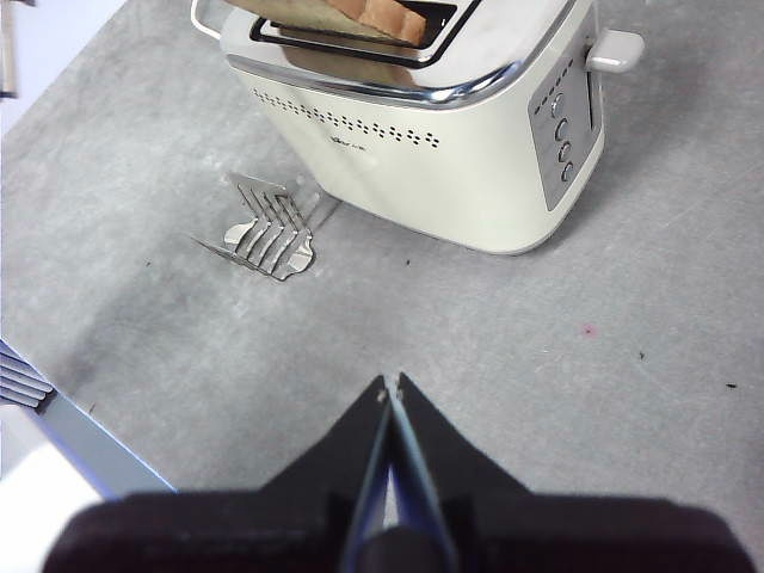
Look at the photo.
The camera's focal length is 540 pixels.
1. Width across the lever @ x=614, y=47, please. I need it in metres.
0.028 m
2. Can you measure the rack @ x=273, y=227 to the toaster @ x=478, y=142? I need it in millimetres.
287 mm
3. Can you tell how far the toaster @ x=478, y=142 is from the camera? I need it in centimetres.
30.9 cm
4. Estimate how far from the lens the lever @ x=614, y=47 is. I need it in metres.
0.317 m
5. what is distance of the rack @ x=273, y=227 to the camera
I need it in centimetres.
54.1 cm
